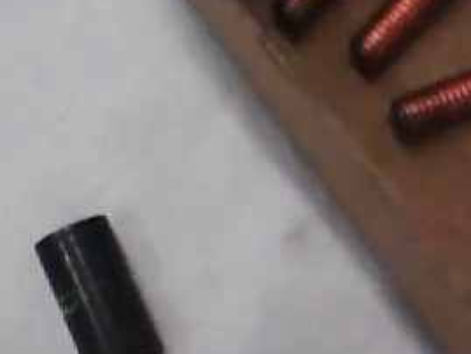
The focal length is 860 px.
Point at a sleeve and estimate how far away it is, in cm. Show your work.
Position in the image: (100, 304)
Edge pixels: (61, 314), (135, 283)
Size in pixels = √((135 - 61)² + (314 - 283)²) = 80 px
Real size ≈ 1.8 cm
Distance from the camera = focal length × real size / size in pixels = 860 × 1.8 / 80 = 19.4 cm
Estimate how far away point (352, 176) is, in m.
0.165
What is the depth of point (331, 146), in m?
0.164
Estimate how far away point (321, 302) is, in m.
0.199
